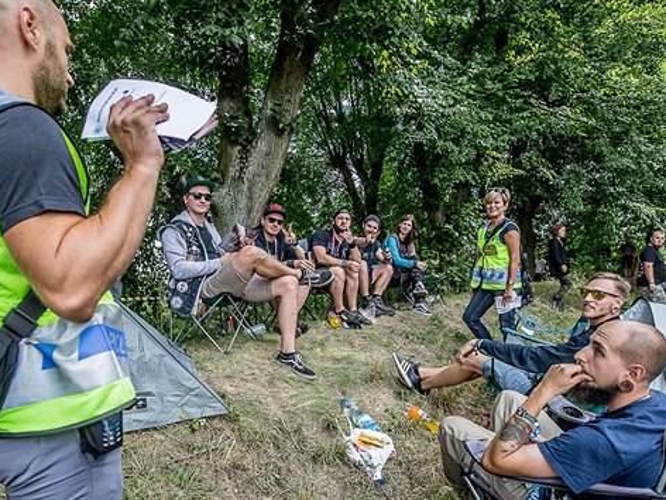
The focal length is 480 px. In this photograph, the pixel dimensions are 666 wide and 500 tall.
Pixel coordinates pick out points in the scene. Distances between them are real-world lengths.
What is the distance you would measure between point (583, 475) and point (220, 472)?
2.02 meters

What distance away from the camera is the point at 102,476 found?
110 centimetres

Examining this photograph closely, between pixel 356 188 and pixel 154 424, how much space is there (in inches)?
506

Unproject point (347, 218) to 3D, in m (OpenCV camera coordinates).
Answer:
(0.20, -0.46, 6.91)

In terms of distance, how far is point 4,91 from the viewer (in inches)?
39.1

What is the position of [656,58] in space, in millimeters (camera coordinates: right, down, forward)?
(7379, -4372, 11363)

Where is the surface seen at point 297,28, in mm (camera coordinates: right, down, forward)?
(-466, -2817, 6077)

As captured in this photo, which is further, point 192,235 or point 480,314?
point 480,314

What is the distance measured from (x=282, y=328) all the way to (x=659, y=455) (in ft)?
9.80

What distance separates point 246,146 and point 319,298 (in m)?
3.02

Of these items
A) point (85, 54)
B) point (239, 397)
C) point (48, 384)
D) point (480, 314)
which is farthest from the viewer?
point (85, 54)

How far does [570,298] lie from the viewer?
11.1 m

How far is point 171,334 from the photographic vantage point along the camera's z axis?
4.46m

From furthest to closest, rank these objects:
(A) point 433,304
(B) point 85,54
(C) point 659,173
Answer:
(C) point 659,173
(A) point 433,304
(B) point 85,54

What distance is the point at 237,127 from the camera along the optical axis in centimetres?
607

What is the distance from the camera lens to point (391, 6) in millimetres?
6012

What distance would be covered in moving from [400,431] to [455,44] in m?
10.5

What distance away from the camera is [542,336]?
24.2 ft

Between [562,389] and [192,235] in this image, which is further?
[192,235]

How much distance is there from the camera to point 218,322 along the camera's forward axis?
18.7ft

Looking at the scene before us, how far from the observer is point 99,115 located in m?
1.21

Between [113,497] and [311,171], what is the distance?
14.1 m

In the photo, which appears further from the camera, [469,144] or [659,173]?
[659,173]
